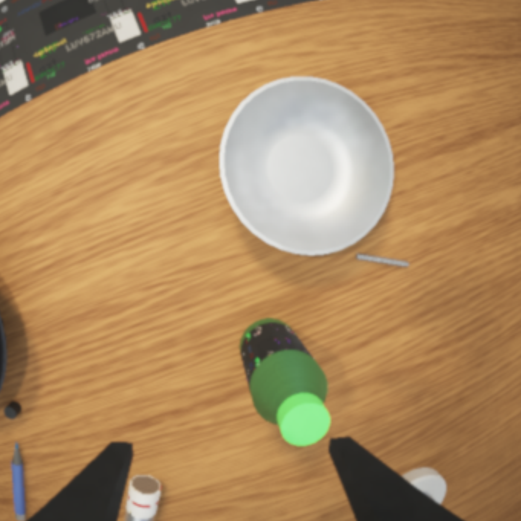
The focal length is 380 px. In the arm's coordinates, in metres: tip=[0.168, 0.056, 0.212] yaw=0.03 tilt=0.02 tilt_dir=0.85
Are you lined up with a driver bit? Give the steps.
Driver bit: pixel (381, 260)
Where the gripper would land: (213, 296)
Gap right in the image ≈ 0.156 m
Gap up in the image ≈ 0.033 m
Image right, in the arm's axes = (cos(yaw), sin(yaw)) = (cos(0.03), sin(0.03)) = (1.000, 0.030)
Image up, in the arm's axes = (-sin(yaw), cos(yaw)) = (-0.030, 1.000)
Move = gap right × image right + gap up × image up = 0.156 × (1.000, 0.030) + 0.033 × (-0.030, 1.000) = (0.155, 0.038) m
New position = tip + move = (0.168, 0.056) + (0.155, 0.038) = (0.323, 0.094) m
Length of the move = √(0.155² + 0.038²) = 0.160 m
Lined up (within 0.02 m)? 0.160 ≥ 0.02, so no
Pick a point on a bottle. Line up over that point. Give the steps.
Bottle: pixel (284, 381)
Where the gripper would land: (213, 296)
Gap right in the image ≈ 0.042 m
Gap up in the image ≈ -0.030 m
Image right, in the arm's axes = (cos(yaw), sin(yaw)) = (cos(0.03), sin(0.03)) = (1.000, 0.030)
Image up, in the arm's axes = (-sin(yaw), cos(yaw)) = (-0.030, 1.000)
Move = gap right × image right + gap up × image up = 0.042 × (1.000, 0.030) + (-0.030) × (-0.030, 1.000) = (0.043, -0.029) m
New position = tip + move = (0.168, 0.056) + (0.043, -0.029) = (0.211, 0.027) m
Length of the move = √(0.043² + (-0.029)²) = 0.052 m
Lined up already (within 0.02 m)? 0.052 ≥ 0.02, so no
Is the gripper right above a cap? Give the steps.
Cap: pixel (12, 410)
Where the gripper would land: (213, 296)
Gap right in the image ≈ -0.208 m
Gap up in the image ≈ -0.118 m
Image right, in the arm's axes = (cos(yaw), sin(yaw)) = (cos(0.03), sin(0.03)) = (1.000, 0.030)
Image up, in the arm's axes = (-sin(yaw), cos(yaw)) = (-0.030, 1.000)
Move = gap right × image right + gap up × image up = -0.208 × (1.000, 0.030) + (-0.118) × (-0.030, 1.000) = (-0.204, -0.124) m
New position = tip + move = (0.168, 0.056) + (-0.204, -0.124) = (-0.036, -0.068) m
Length of the move = √((-0.204)² + (-0.124)²) = 0.239 m
Lined up (within 0.02 m)? 0.239 ≥ 0.02, so no
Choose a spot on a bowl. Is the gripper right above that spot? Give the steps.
Bowl: pixel (306, 165)
Where the gripper would land: (213, 296)
Gap right in the image ≈ 0.082 m
Gap up in the image ≈ 0.117 m
Image right, in the arm's axes = (cos(yaw), sin(yaw)) = (cos(0.03), sin(0.03)) = (1.000, 0.030)
Image up, in the arm's axes = (-sin(yaw), cos(yaw)) = (-0.030, 1.000)
Move = gap right × image right + gap up × image up = 0.082 × (1.000, 0.030) + 0.117 × (-0.030, 1.000) = (0.078, 0.119) m
New position = tip + move = (0.168, 0.056) + (0.078, 0.119) = (0.246, 0.175) m
Length of the move = √(0.078² + 0.119²) = 0.142 m
Lined up (within 0.02 m)? 0.142 ≥ 0.02, so no
